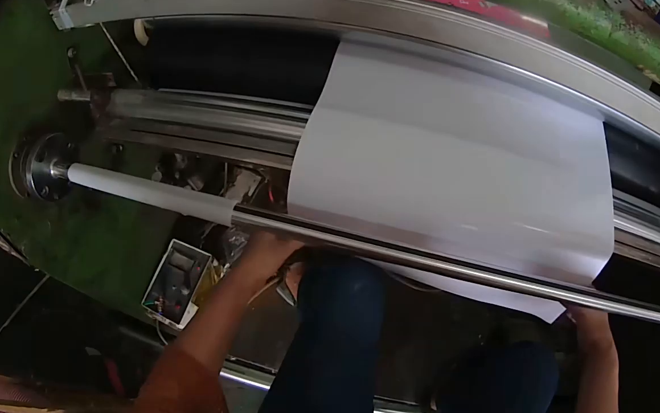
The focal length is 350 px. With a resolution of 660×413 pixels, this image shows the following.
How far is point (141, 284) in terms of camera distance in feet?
2.791

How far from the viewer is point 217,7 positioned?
373 mm

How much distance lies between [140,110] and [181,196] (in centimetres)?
20.6

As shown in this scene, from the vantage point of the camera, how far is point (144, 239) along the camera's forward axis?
0.831 m

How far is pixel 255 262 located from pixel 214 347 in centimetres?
12.2

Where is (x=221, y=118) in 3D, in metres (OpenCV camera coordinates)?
(-0.152, -0.125, 0.464)

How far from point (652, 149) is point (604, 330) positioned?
356 millimetres

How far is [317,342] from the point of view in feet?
1.557

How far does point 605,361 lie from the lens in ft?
1.056

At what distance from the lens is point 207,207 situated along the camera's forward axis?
38.2 cm

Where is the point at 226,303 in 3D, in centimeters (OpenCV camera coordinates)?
(-12.9, 11.9, 40.9)

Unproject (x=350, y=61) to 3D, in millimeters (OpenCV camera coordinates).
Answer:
(29, -220, 498)

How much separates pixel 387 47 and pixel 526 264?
1.241 ft

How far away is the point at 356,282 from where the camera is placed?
51.3 centimetres

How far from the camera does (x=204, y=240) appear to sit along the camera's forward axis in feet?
3.488

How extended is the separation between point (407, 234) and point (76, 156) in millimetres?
556

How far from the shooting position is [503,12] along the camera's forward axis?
770 mm
